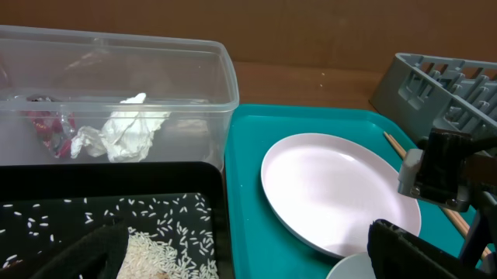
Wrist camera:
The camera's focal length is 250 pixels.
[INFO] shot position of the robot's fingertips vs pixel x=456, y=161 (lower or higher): lower
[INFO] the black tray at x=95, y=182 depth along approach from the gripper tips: 14 cm
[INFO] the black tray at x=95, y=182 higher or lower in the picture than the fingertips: higher
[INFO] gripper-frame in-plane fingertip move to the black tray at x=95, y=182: left by 16 cm, down by 8 cm
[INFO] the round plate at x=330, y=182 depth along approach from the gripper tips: 20 cm
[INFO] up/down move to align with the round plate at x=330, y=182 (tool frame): down by 12 cm
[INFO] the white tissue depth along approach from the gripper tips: 16 cm
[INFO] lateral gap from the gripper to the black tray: left by 16 cm
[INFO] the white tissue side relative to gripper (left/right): left
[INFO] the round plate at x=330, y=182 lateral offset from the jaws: right by 11 cm
